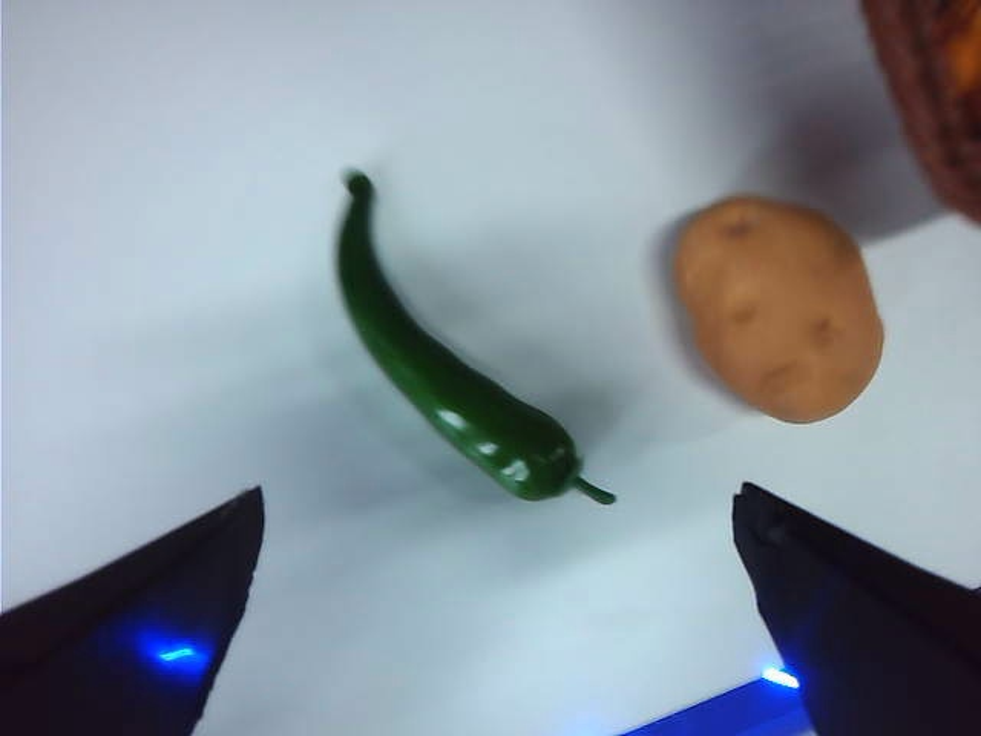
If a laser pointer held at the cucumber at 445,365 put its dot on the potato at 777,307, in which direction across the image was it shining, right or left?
Right
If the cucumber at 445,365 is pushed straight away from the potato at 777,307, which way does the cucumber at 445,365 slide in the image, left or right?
Left
